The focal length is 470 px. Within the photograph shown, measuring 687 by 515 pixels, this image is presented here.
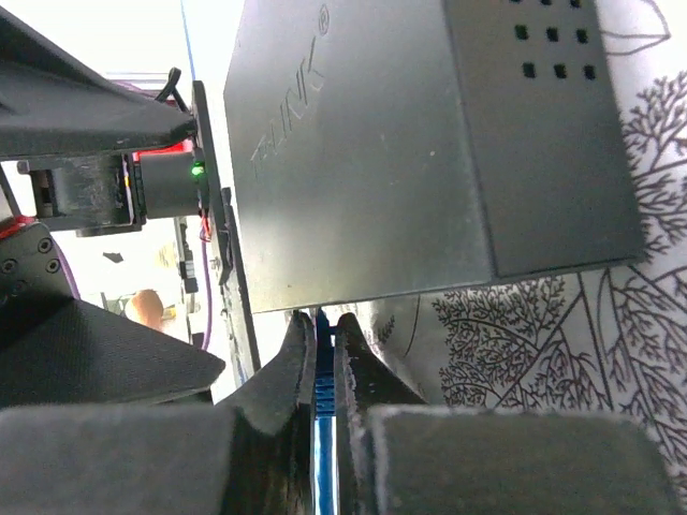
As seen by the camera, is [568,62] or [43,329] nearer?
[568,62]

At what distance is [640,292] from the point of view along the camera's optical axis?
0.06m

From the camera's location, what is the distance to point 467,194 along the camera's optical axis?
57 millimetres

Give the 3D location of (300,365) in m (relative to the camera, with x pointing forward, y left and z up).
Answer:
(0.096, 0.009, -0.022)

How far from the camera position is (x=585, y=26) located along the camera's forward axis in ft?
0.21

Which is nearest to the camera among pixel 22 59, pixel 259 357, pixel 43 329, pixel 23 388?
pixel 22 59

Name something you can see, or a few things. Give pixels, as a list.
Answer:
- plug (324, 370)

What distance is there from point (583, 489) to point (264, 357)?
314 mm

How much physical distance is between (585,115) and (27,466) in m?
0.07

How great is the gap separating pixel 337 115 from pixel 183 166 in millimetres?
376

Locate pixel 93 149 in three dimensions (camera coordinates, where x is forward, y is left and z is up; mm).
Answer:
(103, 57, 24)

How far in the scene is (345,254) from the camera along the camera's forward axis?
3.80 inches

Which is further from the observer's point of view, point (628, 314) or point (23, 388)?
point (23, 388)

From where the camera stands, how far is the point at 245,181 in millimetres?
186

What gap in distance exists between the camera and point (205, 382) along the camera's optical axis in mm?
161

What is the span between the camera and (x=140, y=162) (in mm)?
425

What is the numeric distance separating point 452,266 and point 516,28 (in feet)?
0.11

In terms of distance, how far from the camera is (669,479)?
0.03 meters
